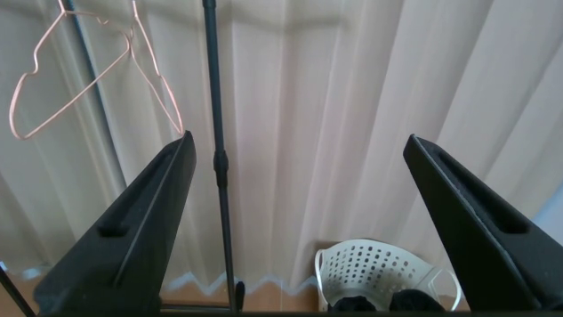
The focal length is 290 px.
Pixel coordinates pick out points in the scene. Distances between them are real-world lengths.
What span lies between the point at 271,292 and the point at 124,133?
913mm

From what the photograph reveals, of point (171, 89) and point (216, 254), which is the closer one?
point (171, 89)

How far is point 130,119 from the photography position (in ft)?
2.671

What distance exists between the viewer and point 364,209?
3.369ft

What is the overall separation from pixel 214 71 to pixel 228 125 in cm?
32.3

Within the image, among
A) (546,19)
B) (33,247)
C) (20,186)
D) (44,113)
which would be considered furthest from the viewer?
(33,247)

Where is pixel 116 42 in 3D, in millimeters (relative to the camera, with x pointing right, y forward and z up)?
(-399, 697, 283)

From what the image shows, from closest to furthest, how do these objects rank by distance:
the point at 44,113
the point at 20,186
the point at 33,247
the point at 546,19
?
the point at 546,19, the point at 44,113, the point at 20,186, the point at 33,247

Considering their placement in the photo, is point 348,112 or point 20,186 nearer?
point 348,112

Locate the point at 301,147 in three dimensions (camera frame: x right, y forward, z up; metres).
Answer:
(0.062, 0.888, 0.034)

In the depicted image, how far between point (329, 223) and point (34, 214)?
1096mm

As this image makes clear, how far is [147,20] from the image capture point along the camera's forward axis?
26.13 inches

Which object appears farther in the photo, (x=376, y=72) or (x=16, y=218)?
(x=16, y=218)

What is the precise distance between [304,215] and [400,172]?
350 millimetres

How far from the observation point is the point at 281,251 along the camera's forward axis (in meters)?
1.206

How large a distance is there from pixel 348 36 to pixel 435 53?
22.7 cm

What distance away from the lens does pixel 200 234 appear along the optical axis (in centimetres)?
107.4

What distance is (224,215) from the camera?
747mm

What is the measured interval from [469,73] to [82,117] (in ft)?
3.459

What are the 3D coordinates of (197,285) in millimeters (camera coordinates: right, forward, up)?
(-371, 1287, -567)

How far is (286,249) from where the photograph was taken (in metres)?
1.172

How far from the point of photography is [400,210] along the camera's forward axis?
1026mm

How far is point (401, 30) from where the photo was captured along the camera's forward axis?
0.682 metres
